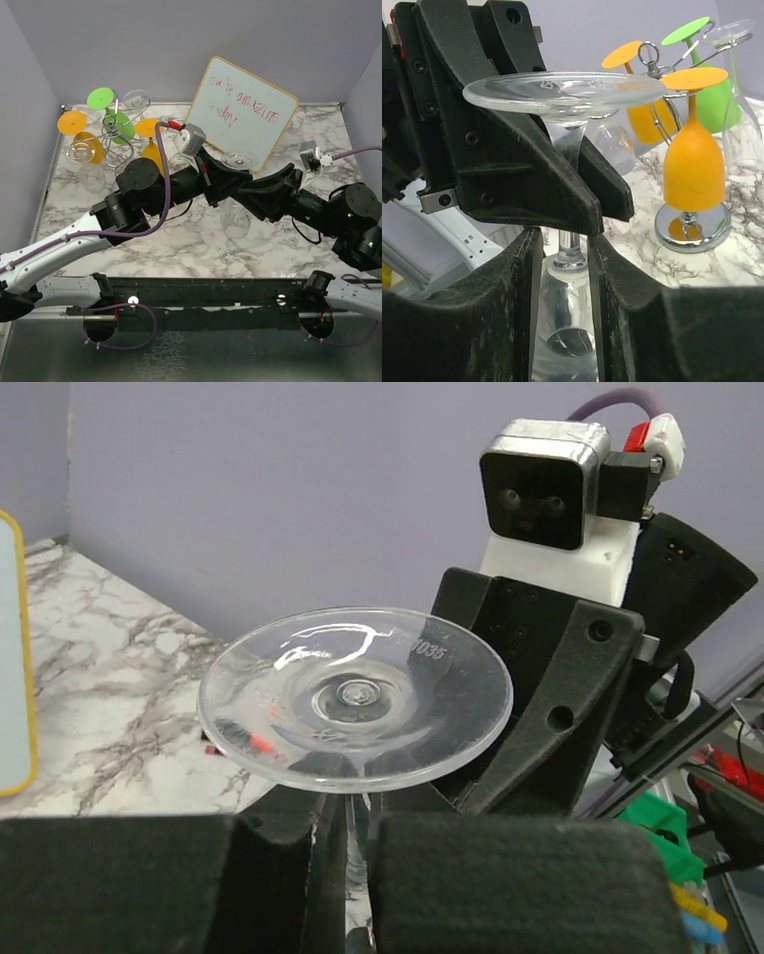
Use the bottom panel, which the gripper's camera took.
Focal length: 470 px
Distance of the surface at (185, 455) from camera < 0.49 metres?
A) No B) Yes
A)
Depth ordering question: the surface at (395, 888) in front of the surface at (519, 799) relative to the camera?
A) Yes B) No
A)
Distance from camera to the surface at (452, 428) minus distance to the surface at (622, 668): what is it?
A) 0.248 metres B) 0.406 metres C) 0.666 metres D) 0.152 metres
B)
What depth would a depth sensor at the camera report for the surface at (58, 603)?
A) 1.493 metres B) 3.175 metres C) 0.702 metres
C)
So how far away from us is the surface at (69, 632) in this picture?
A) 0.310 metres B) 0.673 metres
B)
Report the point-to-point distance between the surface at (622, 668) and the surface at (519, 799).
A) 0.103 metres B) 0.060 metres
B)
